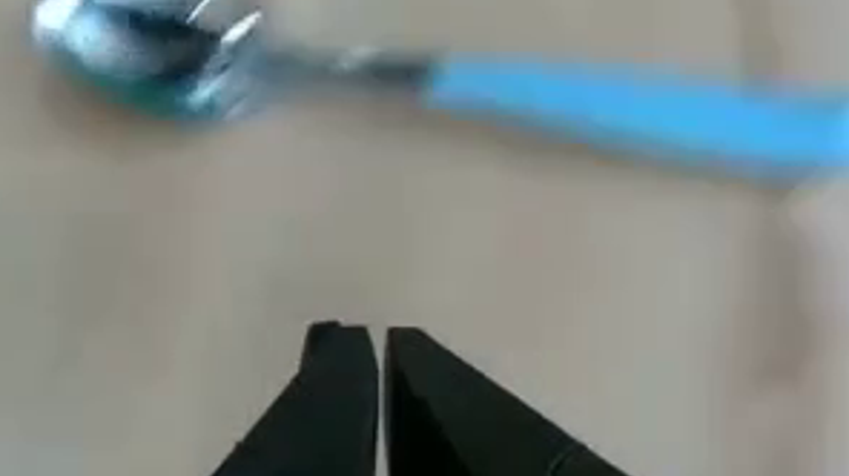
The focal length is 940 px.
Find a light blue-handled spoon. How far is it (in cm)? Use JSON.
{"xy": [144, 24], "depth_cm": 16.4}
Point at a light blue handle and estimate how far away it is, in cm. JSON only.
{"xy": [615, 107], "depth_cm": 17.4}
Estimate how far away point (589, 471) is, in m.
0.072
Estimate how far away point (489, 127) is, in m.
0.168
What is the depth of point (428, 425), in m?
0.084
